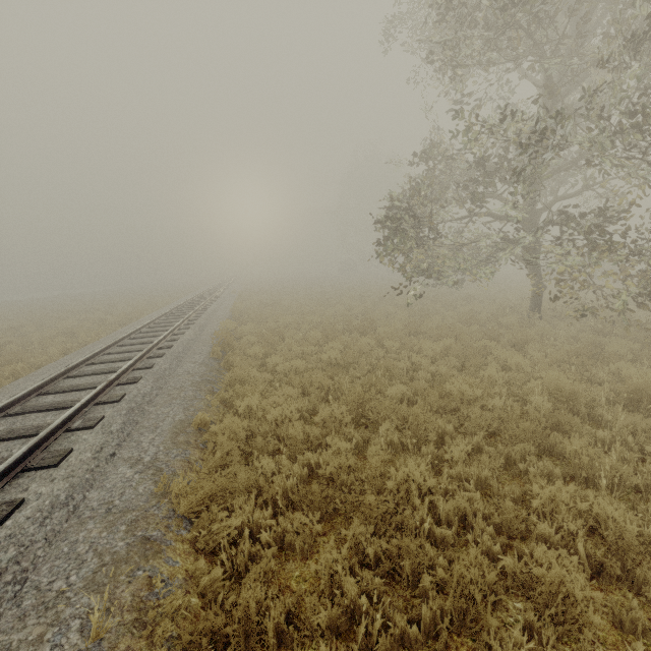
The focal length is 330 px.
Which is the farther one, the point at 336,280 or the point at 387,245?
the point at 336,280

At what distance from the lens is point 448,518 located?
392 cm

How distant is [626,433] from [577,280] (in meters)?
4.67

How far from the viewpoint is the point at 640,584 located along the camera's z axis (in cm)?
312

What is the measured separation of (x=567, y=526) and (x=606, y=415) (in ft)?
10.9

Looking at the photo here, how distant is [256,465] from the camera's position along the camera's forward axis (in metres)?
4.90

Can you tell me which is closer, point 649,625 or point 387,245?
point 649,625

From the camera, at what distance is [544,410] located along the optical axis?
5.73 meters

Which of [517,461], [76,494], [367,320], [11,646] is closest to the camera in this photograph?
[11,646]

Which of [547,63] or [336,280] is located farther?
[336,280]

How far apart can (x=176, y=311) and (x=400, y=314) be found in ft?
42.0

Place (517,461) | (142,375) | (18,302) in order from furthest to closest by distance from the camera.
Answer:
(18,302) → (142,375) → (517,461)

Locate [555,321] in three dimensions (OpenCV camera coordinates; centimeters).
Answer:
(906, -14, 1280)

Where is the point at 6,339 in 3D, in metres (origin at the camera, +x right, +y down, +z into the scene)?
(-14.06, 0.61, 14.35)

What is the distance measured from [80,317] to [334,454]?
2231 cm

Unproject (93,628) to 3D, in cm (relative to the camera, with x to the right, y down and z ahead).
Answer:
(-176, 229, 247)

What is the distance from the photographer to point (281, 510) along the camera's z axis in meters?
4.32

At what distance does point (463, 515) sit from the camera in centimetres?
398

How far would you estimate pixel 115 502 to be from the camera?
395 cm

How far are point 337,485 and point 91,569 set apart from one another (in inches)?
110

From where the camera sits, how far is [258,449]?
5.40 meters

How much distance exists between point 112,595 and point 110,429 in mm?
3218
